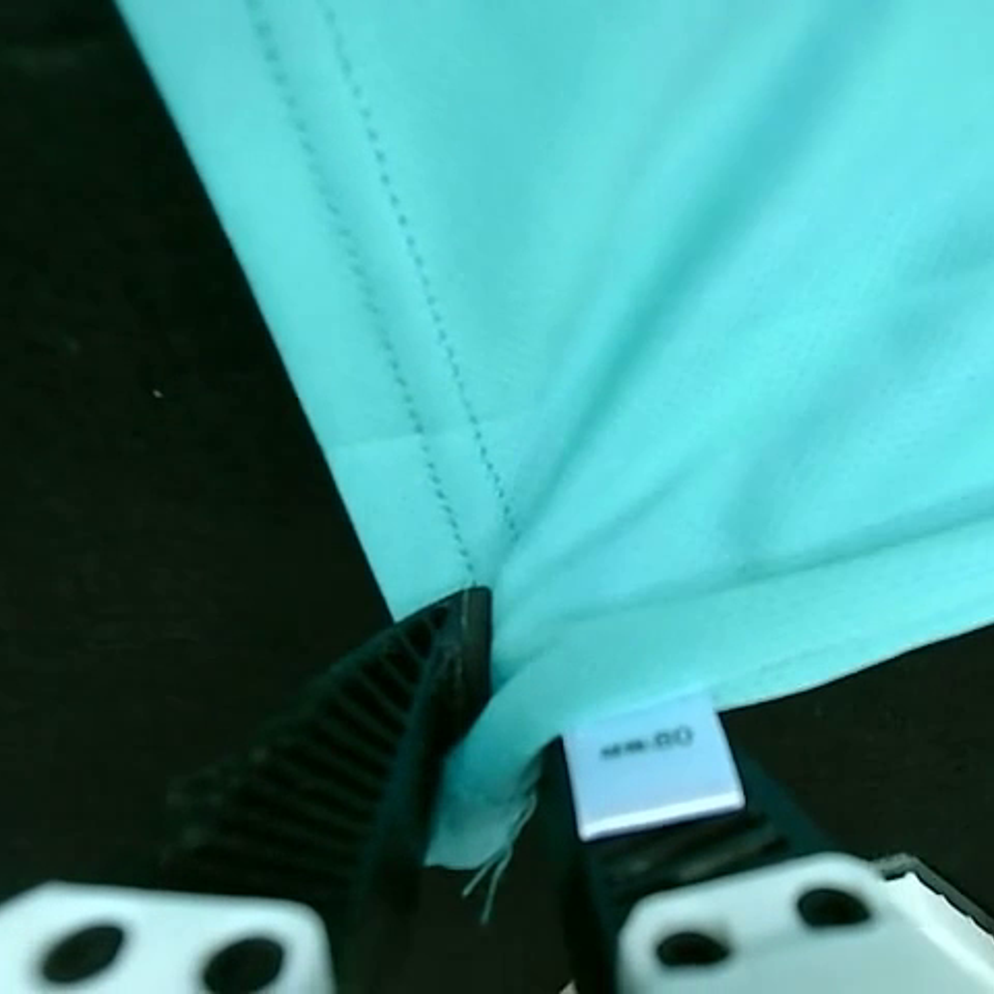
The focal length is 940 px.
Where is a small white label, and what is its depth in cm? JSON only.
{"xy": [649, 773], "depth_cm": 9.4}
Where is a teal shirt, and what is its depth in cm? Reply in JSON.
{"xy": [763, 311], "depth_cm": 12.7}
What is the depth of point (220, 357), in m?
0.134
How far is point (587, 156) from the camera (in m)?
0.116
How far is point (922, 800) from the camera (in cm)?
20.6
